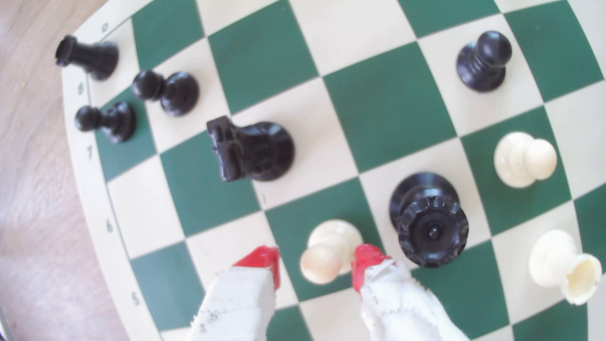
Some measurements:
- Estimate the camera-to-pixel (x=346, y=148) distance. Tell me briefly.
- Maybe 13.5 centimetres.
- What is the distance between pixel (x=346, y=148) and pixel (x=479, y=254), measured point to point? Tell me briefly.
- I'd say 6.1 centimetres.
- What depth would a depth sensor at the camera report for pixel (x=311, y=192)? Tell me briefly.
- Its depth is about 13.8 centimetres.
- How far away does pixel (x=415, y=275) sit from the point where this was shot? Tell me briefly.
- 13.1 centimetres, roughly.
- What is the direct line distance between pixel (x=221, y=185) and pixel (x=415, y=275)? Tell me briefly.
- My estimate is 7.9 centimetres.
